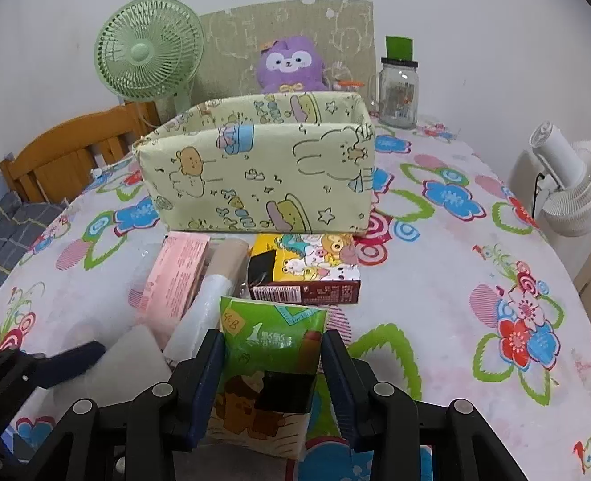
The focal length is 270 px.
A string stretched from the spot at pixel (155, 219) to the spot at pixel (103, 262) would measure 76 millimeters.
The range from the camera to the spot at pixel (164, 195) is 215 millimeters.
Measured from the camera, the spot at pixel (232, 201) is 215 millimeters away.
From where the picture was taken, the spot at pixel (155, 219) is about 277 millimeters away.
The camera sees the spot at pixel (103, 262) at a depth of 230 millimeters.
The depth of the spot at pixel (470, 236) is 225 millimeters.
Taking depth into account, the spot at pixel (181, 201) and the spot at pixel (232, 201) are 46 millimeters apart.
